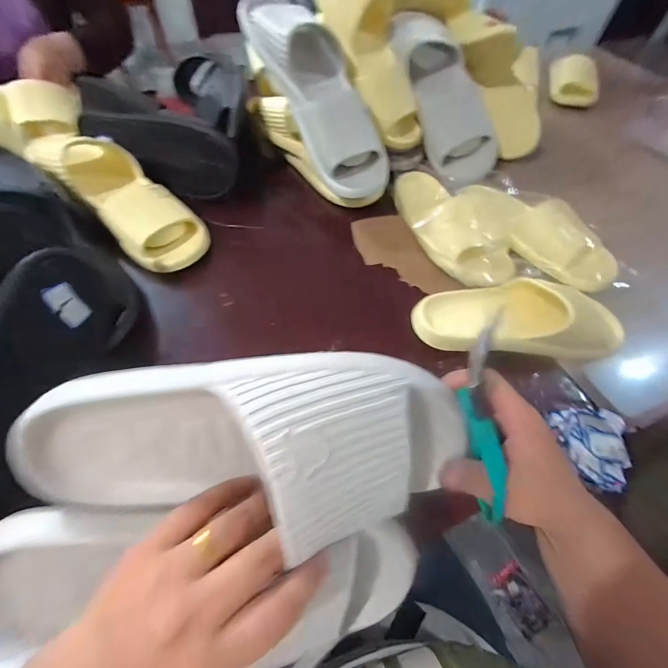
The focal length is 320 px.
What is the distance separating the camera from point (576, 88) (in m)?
0.746

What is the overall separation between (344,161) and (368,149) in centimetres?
5.0

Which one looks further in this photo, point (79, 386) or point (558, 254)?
point (558, 254)

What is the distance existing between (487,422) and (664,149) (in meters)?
0.972

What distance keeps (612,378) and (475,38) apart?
3.617 ft

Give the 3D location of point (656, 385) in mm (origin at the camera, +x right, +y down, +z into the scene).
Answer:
(1113, 176, 1107)

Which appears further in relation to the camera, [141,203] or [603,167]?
[603,167]

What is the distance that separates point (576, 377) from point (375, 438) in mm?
347

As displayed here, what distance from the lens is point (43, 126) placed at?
564 mm

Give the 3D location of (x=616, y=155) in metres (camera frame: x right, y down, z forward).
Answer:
(0.770, -0.487, 0.873)

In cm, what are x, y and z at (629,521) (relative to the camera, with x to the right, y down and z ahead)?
(82.6, 52.3, 89.6)

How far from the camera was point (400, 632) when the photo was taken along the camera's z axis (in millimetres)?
332

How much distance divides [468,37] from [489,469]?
709mm

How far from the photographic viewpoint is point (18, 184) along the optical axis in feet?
1.124

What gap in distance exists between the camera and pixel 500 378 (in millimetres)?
210

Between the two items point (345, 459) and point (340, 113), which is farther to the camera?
point (340, 113)

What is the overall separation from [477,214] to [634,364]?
1220 mm

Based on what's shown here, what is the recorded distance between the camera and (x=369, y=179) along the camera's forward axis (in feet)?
1.638

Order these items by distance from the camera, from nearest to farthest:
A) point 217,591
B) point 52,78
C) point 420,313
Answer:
point 217,591 < point 420,313 < point 52,78

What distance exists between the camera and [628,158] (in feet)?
2.789

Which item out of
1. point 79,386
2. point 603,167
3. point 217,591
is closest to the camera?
point 217,591

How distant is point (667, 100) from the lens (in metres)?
0.752

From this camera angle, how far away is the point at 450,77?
553mm
